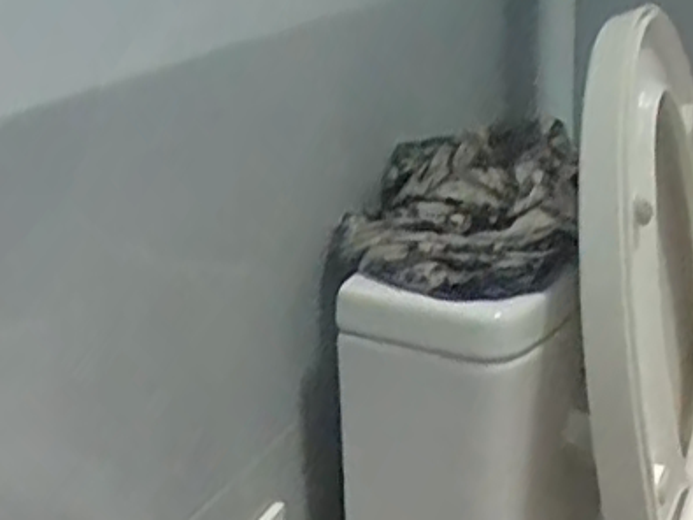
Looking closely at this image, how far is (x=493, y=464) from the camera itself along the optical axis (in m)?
0.73

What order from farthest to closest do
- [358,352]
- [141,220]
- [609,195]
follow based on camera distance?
1. [141,220]
2. [358,352]
3. [609,195]

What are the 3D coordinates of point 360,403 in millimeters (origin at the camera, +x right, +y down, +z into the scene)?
(11, 108, 745)

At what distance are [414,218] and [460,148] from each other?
6.9 centimetres

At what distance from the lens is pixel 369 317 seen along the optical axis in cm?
71.1

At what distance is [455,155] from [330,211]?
151 millimetres

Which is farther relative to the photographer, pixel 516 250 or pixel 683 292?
pixel 683 292

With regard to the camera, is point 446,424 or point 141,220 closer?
point 446,424

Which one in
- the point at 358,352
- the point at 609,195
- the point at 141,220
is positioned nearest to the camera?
the point at 609,195

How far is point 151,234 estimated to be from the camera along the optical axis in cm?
83.7

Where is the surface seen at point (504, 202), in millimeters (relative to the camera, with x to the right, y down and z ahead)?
(119, -43, 742)

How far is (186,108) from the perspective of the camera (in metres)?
0.82

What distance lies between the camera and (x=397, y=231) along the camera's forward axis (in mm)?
724

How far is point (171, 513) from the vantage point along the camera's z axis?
0.88 meters

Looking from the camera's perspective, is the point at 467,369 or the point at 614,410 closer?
the point at 467,369

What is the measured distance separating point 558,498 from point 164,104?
0.44 m

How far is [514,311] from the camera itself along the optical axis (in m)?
0.68

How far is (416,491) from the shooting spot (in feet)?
2.51

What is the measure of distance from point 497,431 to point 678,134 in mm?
315

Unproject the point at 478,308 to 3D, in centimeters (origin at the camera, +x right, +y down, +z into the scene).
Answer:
(9.1, 3.3, 68.2)

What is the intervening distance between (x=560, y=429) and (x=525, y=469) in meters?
0.04

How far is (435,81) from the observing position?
107.8 cm

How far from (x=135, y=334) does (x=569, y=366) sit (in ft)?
1.31
